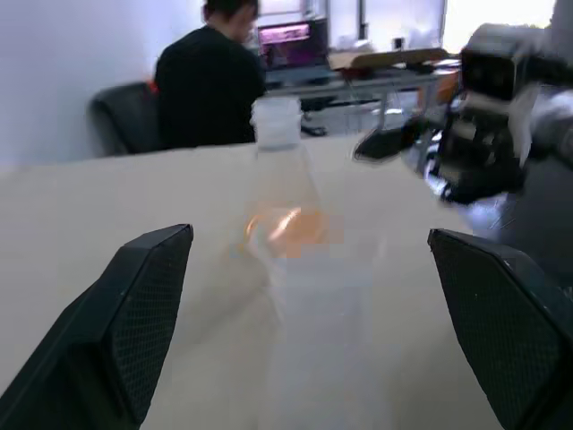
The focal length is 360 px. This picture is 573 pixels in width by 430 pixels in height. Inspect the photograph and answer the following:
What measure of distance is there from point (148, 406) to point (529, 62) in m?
0.276

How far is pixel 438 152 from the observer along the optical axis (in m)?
0.284

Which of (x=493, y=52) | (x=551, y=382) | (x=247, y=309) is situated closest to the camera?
(x=551, y=382)

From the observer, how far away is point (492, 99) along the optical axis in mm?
249

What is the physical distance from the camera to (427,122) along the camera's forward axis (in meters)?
0.285

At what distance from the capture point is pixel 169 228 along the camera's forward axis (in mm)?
92

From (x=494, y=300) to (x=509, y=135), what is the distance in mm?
222

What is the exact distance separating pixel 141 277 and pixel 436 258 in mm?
77

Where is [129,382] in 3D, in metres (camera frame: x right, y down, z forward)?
(-0.028, 0.030, 0.062)

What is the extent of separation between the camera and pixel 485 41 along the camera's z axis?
0.233 metres

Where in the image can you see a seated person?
(209,85)

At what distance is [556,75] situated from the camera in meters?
0.223

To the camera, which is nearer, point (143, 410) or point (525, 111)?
point (143, 410)

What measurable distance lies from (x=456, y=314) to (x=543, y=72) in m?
0.220

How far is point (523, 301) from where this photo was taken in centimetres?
6.3

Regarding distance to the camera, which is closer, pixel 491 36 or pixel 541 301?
pixel 541 301

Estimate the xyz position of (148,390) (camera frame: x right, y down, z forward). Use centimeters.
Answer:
(-2.8, 3.5, 7.0)

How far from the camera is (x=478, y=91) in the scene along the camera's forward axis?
255 millimetres
